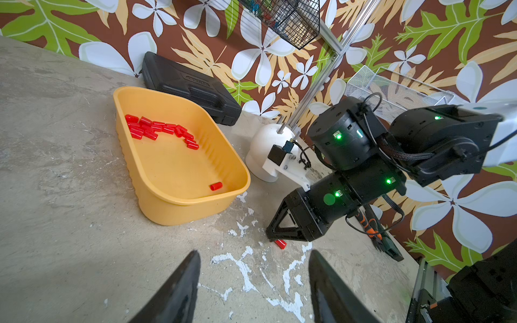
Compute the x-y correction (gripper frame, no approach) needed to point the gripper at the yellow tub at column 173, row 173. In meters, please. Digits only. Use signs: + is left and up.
(0.14, -0.07)

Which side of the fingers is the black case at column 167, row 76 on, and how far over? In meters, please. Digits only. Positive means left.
0.21

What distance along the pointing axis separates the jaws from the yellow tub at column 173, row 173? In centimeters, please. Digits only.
20

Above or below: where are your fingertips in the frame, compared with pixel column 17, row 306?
Above.

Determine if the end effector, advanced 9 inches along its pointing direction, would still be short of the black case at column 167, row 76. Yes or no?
Yes.

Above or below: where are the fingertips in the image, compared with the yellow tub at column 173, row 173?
Below.

